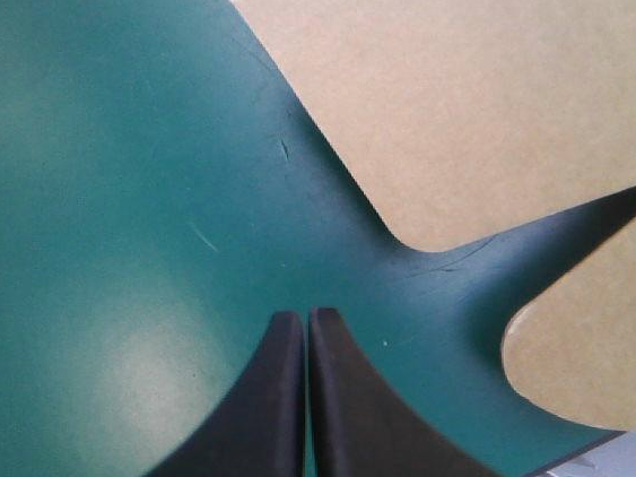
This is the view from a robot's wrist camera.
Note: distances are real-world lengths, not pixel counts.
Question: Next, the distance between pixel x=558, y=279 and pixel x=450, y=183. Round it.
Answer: Straight line: 6 cm.

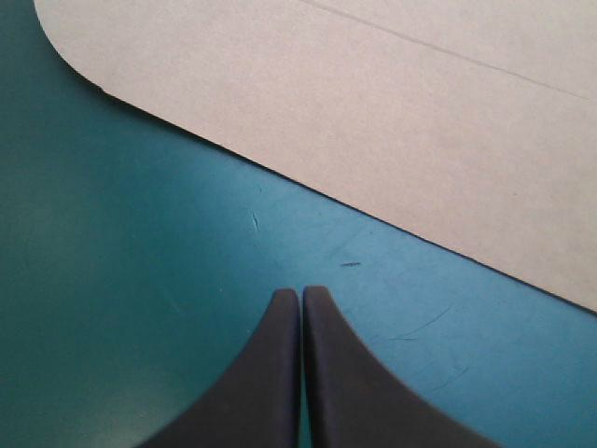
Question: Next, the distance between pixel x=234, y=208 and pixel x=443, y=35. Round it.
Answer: Straight line: 15 cm.

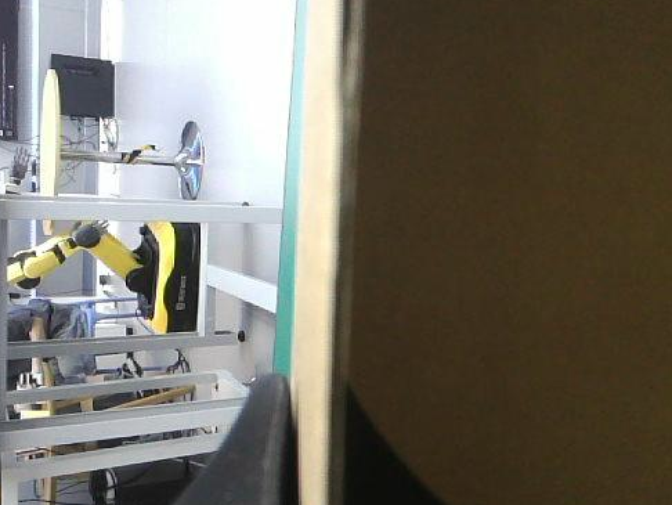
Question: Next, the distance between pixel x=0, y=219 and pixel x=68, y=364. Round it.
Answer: Straight line: 170 cm.

